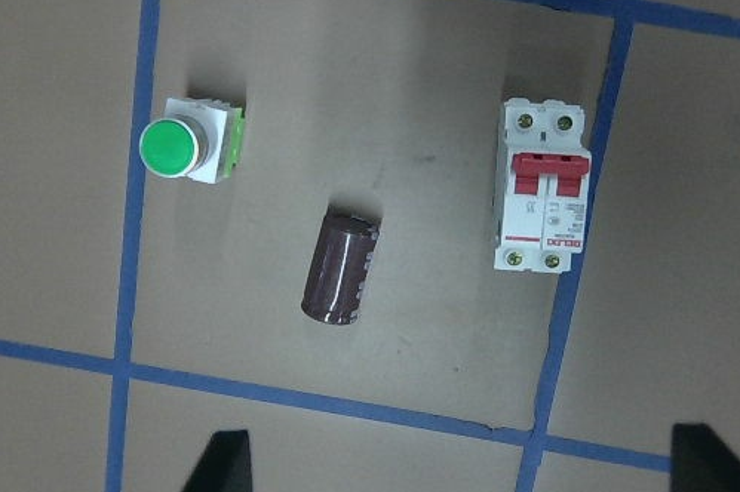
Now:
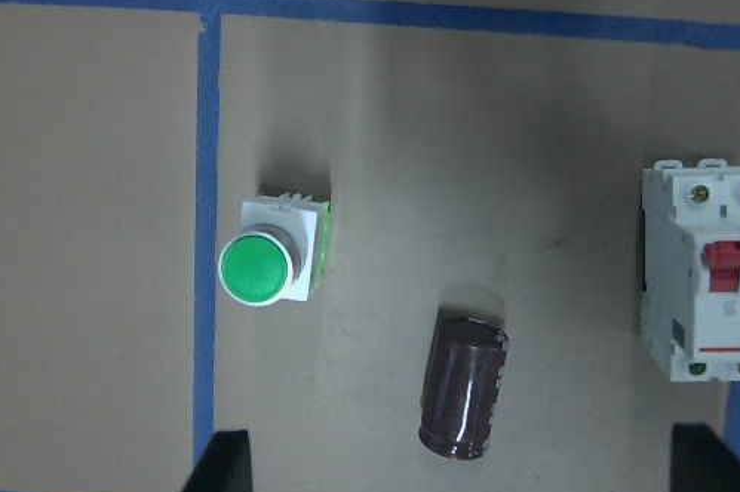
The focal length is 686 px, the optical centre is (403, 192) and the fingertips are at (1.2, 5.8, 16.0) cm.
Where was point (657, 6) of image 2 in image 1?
out of view
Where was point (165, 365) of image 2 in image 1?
[98, 234]
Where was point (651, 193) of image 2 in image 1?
[501, 122]
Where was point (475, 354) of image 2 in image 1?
[348, 240]
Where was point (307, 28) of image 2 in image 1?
out of view
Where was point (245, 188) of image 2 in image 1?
[174, 91]
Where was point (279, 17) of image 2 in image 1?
out of view
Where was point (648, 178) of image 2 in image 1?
[501, 111]
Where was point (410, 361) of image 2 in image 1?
[302, 248]
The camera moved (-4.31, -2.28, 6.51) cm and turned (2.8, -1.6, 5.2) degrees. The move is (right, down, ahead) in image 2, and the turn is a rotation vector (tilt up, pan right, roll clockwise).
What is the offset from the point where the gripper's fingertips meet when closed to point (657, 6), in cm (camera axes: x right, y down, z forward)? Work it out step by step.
Match in image 1: out of view, so can't triangulate
Depth ~ 27.2 cm
Right of the camera = (x - centre x) * depth / focal length = (657 - 403) * 27.2 / 686 = 10.1 cm
Down from the camera = (y - centre y) * depth / focal length = (6 - 192) * 27.2 / 686 = -7.4 cm
Offset = (right, down, depth) - fingertips = (10.1, -7.4, 27.2) - (1.2, 5.8, 16.0) = (8.9, -13.2, 11.2) cm
Between the fingers? no
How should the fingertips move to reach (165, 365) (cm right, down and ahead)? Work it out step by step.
Match in image 1: (98, 234)
Lens distortion: small
Corrected for the turn = (98, 234) rotated by (-2.8, 1.6, -5.2) degrees = (126, 294)
Disparity in y = 294 - 365 = -71 px
Pixels from centre = 294 - 192 = 102 px
Depth = (focal length * move down - pixels from centre * move ahead) / disparity = (686 * (-2.28) - 102 * 6.51) / (-71) = (-1564.08 - 664.02) / (-71) = -2228.1 / (-71) = 31.4 cm
Right of the camera = (x - centre x) * depth / focal length = (165 - 403) * 31.4 / 686 = -10.9 cm
Down from the camera = (y - centre y) * depth / focal length = (365 - 192) * 31.4 / 686 = 7.9 cm
Offset = (right, down, depth) - fingertips = (-10.9, 7.9, 31.4) - (1.2, 5.8, 16.0) = (-12.1, 2.1, 15.4) cm
Between the fingers? no
